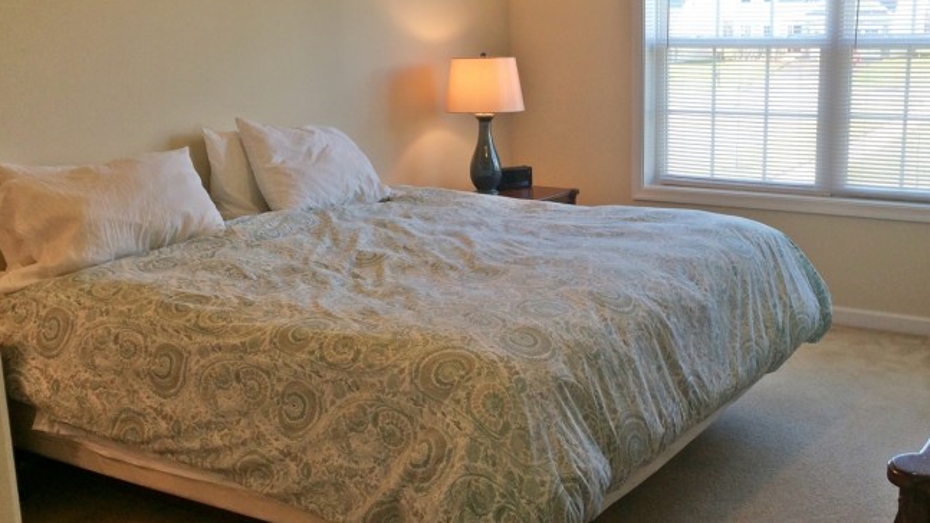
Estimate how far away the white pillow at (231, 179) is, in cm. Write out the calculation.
Opposite edges: (207, 128), (244, 216)
Real size ≈ 35.8 cm
Size in pixels = √((244 - 207)² + (216 - 128)²) = 95 px
Focal length ≈ 970 px
Depth = focal length · real size / size in pixels = 970 · 35.8 / 95 = 365.5 cm
